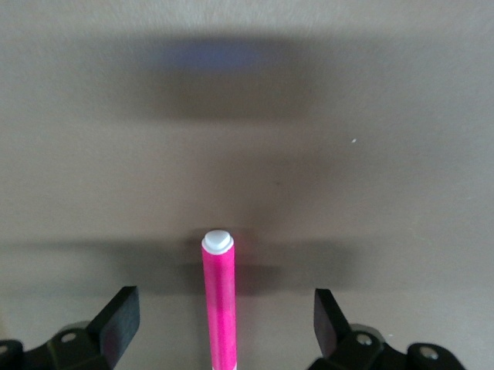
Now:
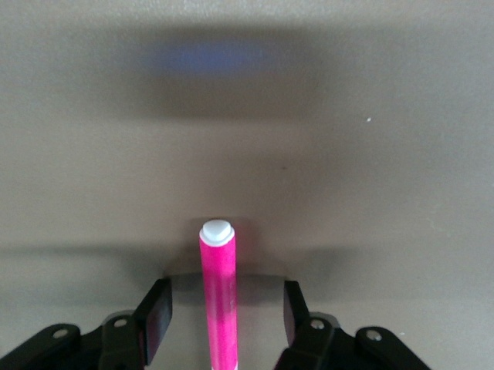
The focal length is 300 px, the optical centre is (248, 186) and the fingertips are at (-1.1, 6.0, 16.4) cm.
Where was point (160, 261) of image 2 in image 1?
[158, 256]
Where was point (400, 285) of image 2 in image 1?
[398, 279]
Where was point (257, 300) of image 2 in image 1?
[256, 294]
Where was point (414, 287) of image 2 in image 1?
[414, 281]
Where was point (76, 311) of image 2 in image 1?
[71, 303]
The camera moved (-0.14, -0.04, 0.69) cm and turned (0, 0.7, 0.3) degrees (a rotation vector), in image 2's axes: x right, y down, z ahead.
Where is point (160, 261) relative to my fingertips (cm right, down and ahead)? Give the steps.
In image 1: (158, 256)
Lens distortion: small
Without the rotation = (158, 256) rotated by (0, -0.7, -0.3) degrees = (154, 257)
Disparity in x = 154 - 160 = -6 px, too small to triangulate
Estimated depth ≈ 14.7 cm
Right of the camera = (x - centre x) × depth / focal length = (160 - 248) × 14.7 / 300 = -4.3 cm
Down from the camera = (y - centre y) × depth / focal length = (261 - 186) × 14.7 / 300 = 3.7 cm
Offset = (right, down, depth) - fingertips = (-4.3, 3.7, 14.7) - (-1.1, 6.0, 16.4) = (-3.2, -2.3, -1.7) cm
If I closed now, would that point be between the fingertips? no
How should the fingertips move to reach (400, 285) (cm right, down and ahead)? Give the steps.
In image 1: (398, 279)
Lens distortion: small
Without the rotation = (398, 279) rotated by (0, -0.7, -0.3) degrees = (394, 278)
Disparity in y = 278 - 285 = -7 px, too small to triangulate
Estimated depth ≈ 15.7 cm
Right of the camera = (x - centre x) × depth / focal length = (400 - 248) × 15.7 / 300 = 8.0 cm
Down from the camera = (y - centre y) × depth / focal length = (285 - 186) × 15.7 / 300 = 5.2 cm
Offset = (right, down, depth) - fingertips = (8.0, 5.2, 15.7) - (-1.1, 6.0, 16.4) = (9.1, -0.8, -0.7) cm
If I closed now, would that point be between the fingertips? no
